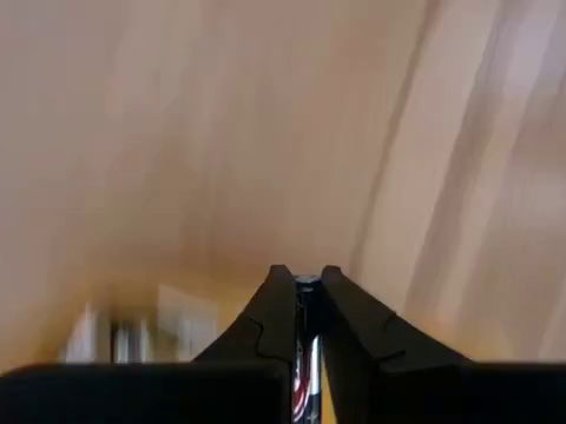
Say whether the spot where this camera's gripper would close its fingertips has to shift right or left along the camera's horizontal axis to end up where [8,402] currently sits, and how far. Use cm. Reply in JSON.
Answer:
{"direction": "left", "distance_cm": 3.4}

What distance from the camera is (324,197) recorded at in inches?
8.41

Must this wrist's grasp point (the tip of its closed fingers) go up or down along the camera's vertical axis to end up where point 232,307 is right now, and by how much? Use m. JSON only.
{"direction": "down", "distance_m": 0.031}

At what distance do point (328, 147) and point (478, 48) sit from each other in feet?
0.395

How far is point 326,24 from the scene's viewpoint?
200 mm

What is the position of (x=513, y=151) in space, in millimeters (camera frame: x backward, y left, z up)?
(-261, -157, 41)

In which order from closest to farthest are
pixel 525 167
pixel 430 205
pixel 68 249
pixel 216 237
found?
pixel 68 249 → pixel 216 237 → pixel 430 205 → pixel 525 167

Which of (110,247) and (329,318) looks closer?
(329,318)

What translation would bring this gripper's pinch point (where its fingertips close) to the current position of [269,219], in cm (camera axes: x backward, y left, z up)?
(-9.4, 1.6, 1.6)

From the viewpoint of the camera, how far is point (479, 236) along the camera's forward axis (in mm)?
261

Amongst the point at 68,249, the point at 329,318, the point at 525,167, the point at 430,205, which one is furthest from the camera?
the point at 525,167

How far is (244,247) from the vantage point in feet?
0.658

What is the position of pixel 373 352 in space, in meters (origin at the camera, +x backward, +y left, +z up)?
(-0.060, -0.014, -0.022)

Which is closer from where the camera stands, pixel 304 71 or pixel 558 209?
pixel 304 71

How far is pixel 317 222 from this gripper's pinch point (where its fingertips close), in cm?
10.6

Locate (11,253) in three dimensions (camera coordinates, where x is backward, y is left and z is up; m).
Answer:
(-0.162, 0.118, -0.018)

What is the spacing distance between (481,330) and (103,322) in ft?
0.819

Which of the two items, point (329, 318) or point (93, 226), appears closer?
point (329, 318)

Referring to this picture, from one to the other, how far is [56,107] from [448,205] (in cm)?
22.5

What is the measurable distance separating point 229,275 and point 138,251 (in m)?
0.047

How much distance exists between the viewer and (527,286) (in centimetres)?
28.5

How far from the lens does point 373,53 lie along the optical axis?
212mm

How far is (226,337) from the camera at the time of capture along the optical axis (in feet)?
0.212

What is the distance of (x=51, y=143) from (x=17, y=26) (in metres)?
0.047

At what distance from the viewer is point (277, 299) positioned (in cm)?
8.0

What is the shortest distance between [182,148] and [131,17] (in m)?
0.061

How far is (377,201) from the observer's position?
0.227 metres
